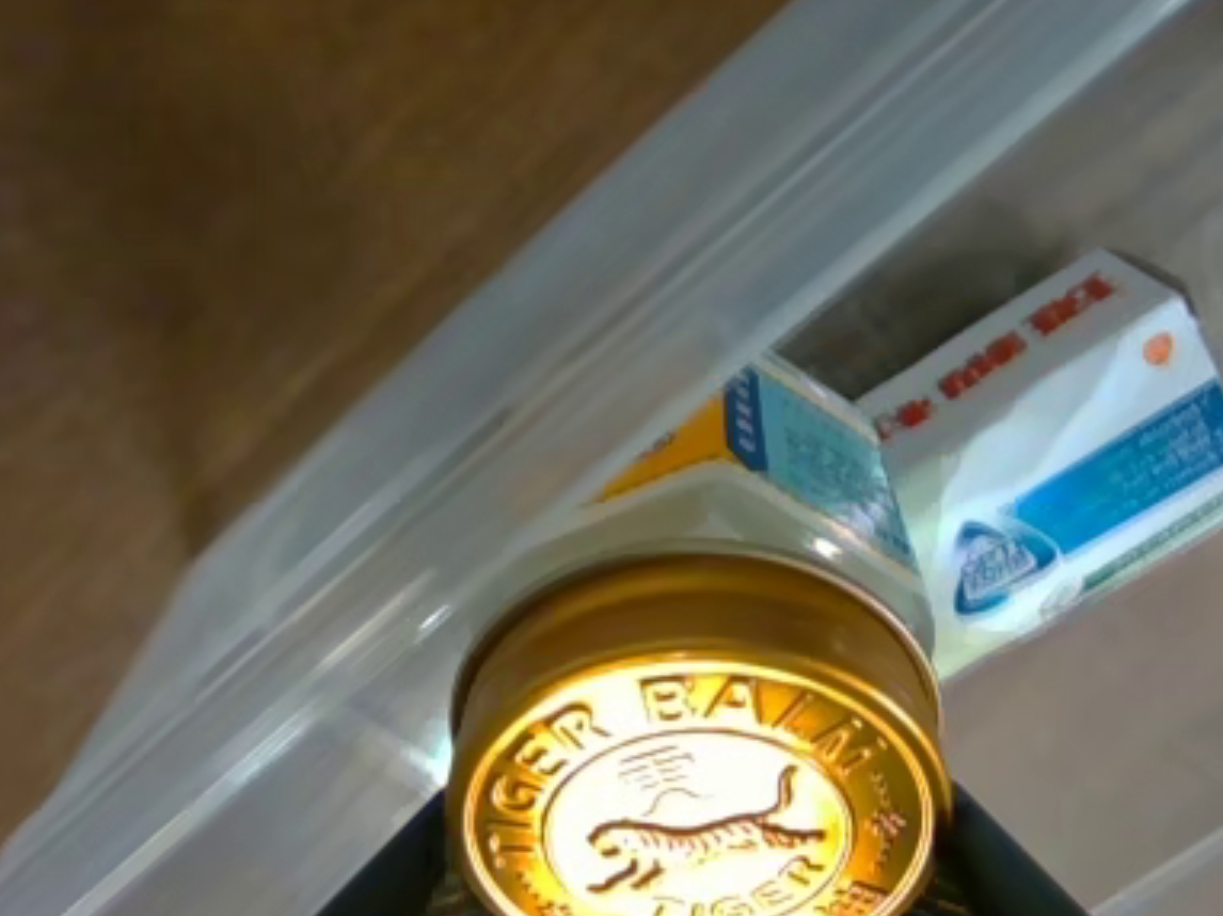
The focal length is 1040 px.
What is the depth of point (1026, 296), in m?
0.174
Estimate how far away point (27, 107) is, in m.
0.150
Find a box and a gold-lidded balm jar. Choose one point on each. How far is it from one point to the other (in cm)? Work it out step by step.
Box: at (1061, 427), depth: about 15.6 cm
Gold-lidded balm jar: at (696, 795), depth: about 8.1 cm
Gap across the image: about 6.2 cm
Depth gap = 15.6 - 8.1 = 7.5 cm
Total distance = sqrt(gap across the image^2 + depth gap^2) = sqrt(6.2^2 + 7.5^2) = 9.7 cm
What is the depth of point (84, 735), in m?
0.201
